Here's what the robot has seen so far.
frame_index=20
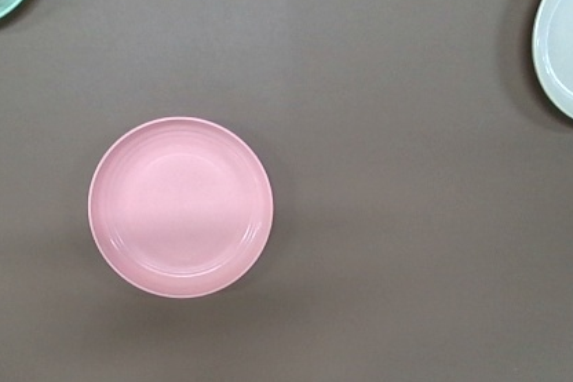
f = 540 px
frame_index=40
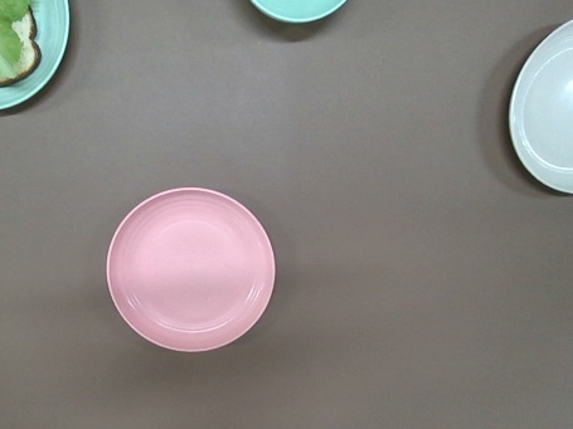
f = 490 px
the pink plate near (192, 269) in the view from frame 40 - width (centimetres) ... 19.9
